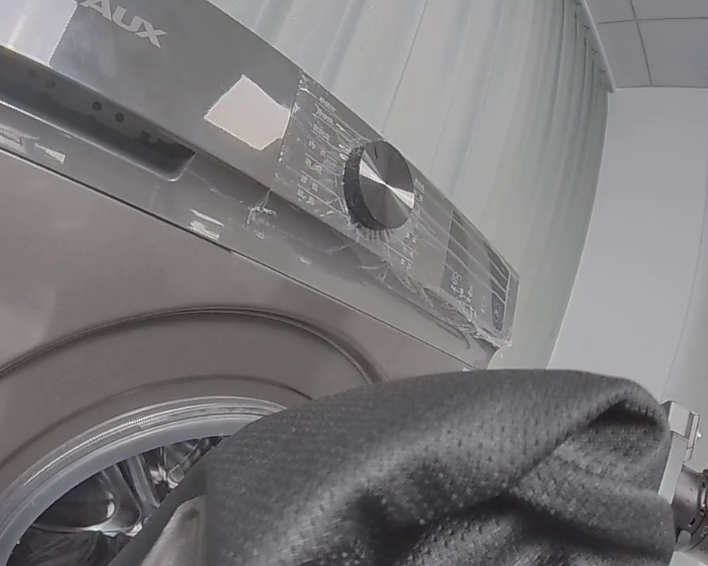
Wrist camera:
* **depth of the point at column 91, row 249:** 16.4 cm
* **the point at column 26, row 561 depth (from camera):** 30.6 cm
* **measured depth of the point at column 305, row 171:** 23.6 cm
